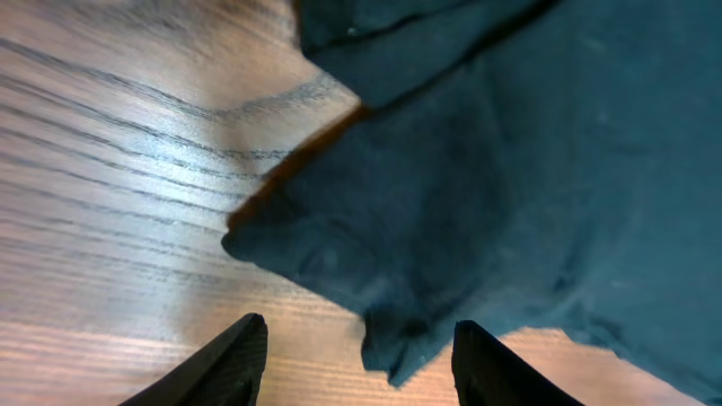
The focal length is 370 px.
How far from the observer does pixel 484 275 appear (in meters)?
0.144

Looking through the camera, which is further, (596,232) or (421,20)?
(596,232)

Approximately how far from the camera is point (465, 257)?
5.39 inches

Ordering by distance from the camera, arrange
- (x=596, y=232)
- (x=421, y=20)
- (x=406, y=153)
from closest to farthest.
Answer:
(x=421, y=20) → (x=406, y=153) → (x=596, y=232)

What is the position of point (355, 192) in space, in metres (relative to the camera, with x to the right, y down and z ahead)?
(-0.002, -0.004, 0.112)

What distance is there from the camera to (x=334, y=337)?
0.161 meters

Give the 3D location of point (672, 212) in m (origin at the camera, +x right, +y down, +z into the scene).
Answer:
(0.126, 0.003, 0.147)

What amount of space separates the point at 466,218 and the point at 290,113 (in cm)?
6.9

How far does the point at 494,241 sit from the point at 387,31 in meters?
0.085

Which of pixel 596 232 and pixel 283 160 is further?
pixel 596 232

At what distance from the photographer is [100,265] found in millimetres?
114

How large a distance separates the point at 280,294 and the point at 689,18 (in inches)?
5.89

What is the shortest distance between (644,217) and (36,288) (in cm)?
22.0

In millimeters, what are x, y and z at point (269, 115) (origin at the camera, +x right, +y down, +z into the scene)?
(-24, -23, 94)

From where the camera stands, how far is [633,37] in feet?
0.319

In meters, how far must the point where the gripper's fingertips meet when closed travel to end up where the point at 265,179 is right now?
0.050

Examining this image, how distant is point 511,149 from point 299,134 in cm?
6.5

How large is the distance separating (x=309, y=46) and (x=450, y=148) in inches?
1.96

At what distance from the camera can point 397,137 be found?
104 millimetres

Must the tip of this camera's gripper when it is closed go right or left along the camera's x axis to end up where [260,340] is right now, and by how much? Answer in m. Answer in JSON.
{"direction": "left", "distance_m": 0.025}

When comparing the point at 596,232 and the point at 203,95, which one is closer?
the point at 203,95

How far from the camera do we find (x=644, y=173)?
131 millimetres

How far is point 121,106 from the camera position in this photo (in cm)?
8.6

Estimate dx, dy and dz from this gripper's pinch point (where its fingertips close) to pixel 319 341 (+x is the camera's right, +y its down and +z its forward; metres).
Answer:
(-0.018, 0.027, 0.066)

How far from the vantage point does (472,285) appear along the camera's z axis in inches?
5.75

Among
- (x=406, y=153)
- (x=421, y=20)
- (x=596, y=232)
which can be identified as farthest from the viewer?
(x=596, y=232)

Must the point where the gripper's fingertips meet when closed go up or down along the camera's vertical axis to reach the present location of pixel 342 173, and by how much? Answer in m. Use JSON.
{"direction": "up", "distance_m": 0.043}
